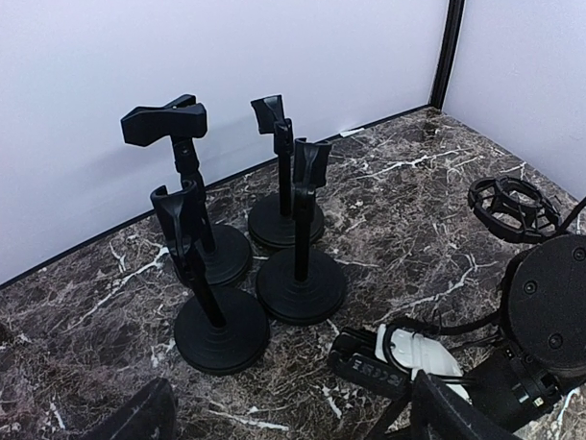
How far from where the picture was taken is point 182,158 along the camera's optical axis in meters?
0.313

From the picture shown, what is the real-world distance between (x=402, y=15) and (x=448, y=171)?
353mm

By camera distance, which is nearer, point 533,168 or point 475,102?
point 533,168

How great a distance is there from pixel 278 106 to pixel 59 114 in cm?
29.7

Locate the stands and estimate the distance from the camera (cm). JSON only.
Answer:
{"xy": [223, 335], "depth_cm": 34.1}

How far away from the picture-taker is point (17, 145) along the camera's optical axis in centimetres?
33.0

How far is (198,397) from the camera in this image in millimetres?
307

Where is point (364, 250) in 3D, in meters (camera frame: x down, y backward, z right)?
(0.042, -0.455, 0.100)

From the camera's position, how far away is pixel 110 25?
325 mm

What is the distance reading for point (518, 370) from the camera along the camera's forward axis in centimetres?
15.1

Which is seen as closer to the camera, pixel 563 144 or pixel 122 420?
pixel 122 420

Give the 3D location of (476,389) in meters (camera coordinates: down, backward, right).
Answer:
(0.105, -0.164, 0.115)

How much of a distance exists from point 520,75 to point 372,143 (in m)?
0.434

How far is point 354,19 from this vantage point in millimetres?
540

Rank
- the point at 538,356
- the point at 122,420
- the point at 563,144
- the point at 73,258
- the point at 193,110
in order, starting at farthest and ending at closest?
the point at 563,144 → the point at 73,258 → the point at 193,110 → the point at 538,356 → the point at 122,420

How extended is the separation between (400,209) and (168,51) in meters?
0.424

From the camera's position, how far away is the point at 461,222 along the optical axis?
1.618 feet

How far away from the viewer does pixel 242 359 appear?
0.326 metres
